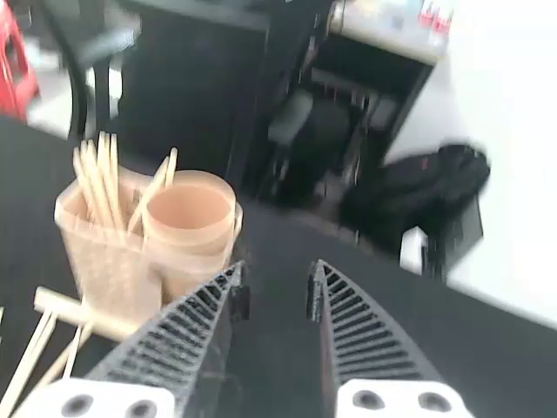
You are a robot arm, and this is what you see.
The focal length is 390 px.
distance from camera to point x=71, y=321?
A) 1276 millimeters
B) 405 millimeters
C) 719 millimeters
B
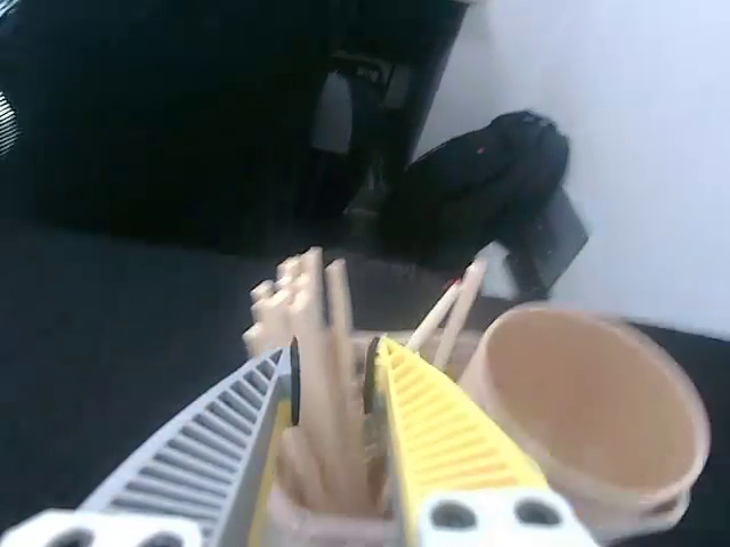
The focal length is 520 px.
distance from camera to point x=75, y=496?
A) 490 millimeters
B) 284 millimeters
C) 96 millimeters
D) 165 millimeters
B
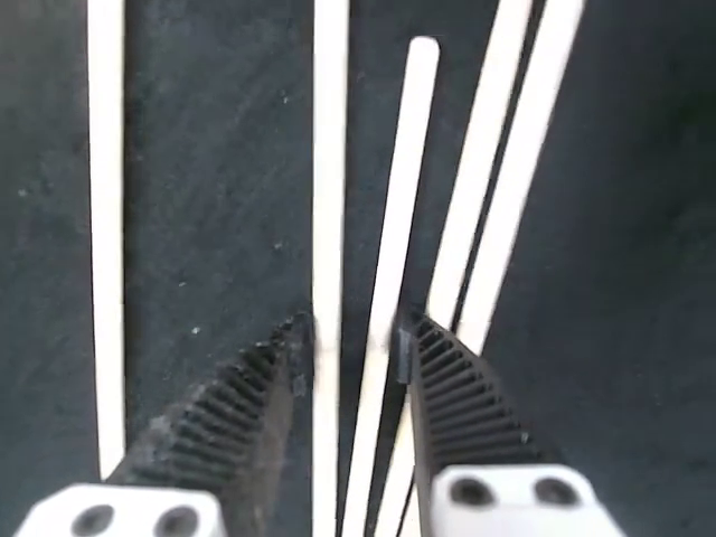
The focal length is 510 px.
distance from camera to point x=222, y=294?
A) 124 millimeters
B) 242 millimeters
A
